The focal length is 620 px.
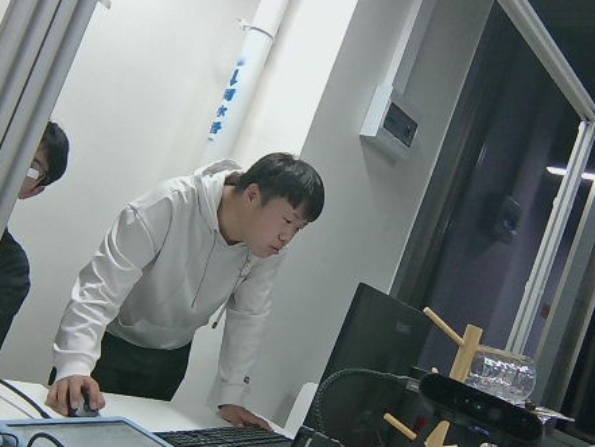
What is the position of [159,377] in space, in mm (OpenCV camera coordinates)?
(-418, 468, 1888)

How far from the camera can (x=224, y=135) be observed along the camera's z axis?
2567 mm

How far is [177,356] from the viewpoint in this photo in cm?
191.2

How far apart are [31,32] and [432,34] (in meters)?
2.676

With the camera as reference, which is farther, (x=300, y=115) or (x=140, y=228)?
(x=300, y=115)

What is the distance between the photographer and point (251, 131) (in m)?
2.636

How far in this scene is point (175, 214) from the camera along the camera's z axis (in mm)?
1583

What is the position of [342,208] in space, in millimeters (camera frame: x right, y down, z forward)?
(196, -67, 2716)

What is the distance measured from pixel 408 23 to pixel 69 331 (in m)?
2.063

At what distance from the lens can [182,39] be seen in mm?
2636

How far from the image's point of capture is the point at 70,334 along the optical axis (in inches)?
55.25

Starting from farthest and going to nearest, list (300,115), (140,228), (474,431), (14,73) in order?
(300,115)
(140,228)
(14,73)
(474,431)

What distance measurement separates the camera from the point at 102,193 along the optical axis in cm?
248.9

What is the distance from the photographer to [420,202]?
3158 millimetres

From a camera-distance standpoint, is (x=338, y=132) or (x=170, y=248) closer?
(x=170, y=248)

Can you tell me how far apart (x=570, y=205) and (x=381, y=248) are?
5.206 ft

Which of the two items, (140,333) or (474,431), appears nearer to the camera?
(474,431)

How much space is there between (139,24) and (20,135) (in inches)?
81.58

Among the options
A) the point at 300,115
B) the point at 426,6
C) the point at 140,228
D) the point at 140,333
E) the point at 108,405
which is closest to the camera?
the point at 108,405

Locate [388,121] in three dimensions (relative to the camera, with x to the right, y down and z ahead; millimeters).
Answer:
(396, -442, 2737)

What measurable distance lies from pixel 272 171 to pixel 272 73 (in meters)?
1.322

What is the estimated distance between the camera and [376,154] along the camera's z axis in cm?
282.3

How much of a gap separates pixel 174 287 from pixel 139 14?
1.317 m
